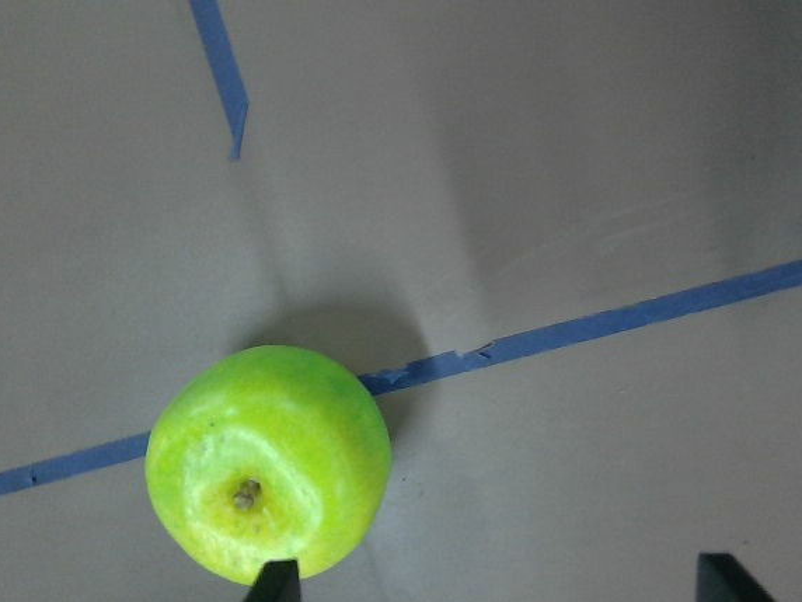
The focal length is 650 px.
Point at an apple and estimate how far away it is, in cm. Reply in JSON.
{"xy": [267, 463], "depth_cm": 21.0}
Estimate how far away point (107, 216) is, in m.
0.253
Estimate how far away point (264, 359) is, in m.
0.222
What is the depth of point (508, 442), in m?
0.269
